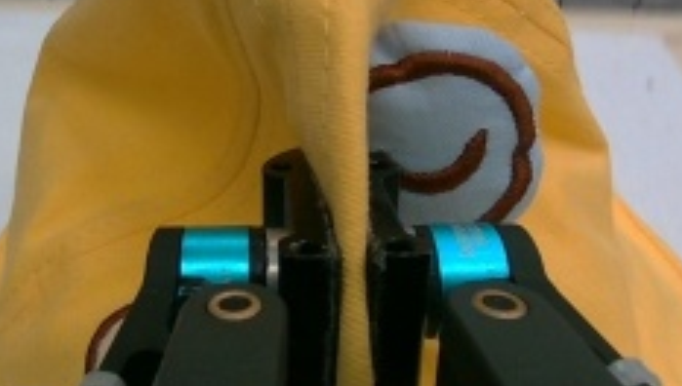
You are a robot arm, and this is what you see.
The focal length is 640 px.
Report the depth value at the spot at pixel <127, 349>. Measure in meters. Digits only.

0.070

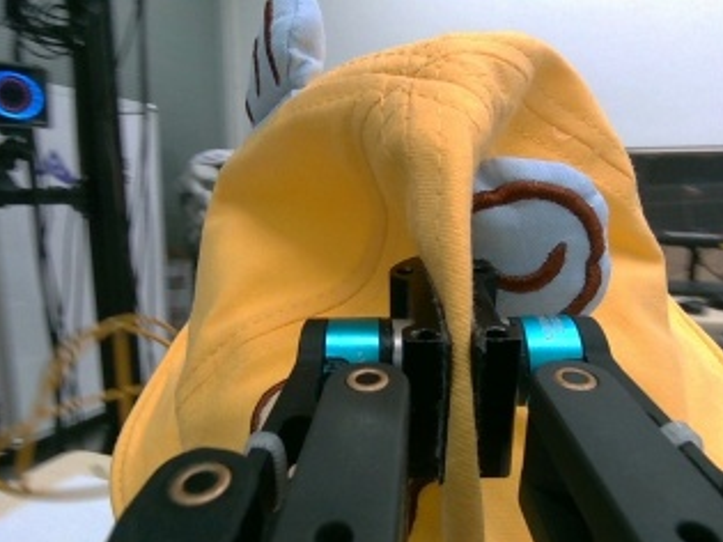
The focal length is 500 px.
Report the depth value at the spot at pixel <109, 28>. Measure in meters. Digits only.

1.331

